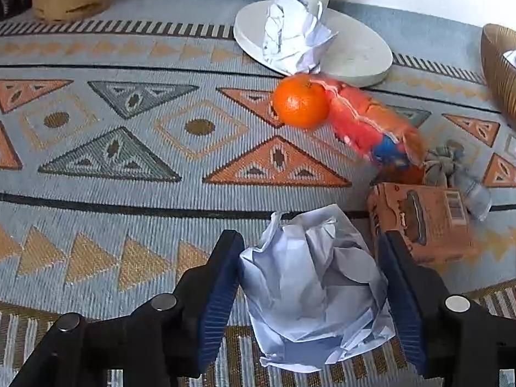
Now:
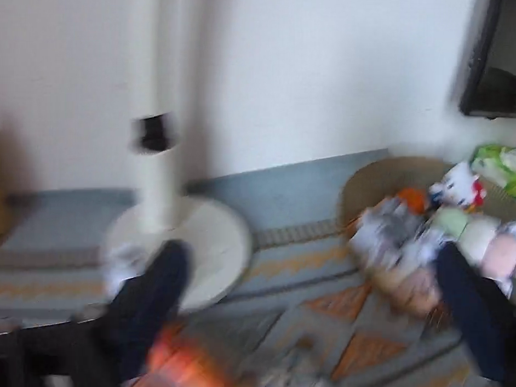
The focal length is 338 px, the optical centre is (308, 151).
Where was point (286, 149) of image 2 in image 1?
out of view
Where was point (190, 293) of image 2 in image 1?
[340, 68]
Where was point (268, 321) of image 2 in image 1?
[418, 115]
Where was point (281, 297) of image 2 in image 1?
[425, 103]
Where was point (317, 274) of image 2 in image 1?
[452, 99]
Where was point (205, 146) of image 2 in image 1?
out of view
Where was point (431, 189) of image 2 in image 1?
out of view
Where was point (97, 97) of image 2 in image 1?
out of view
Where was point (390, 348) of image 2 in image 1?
out of view
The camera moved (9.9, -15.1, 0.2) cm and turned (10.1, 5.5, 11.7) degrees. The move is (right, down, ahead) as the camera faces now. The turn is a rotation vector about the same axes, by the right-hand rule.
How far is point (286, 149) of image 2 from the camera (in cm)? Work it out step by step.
Match in image 1: out of view, so can't triangulate
Depth ≈ 43.7 cm
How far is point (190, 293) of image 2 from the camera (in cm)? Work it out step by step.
Match in image 1: (340, 68)
Lens distortion: too large to triangulate
Depth ≈ 27.4 cm
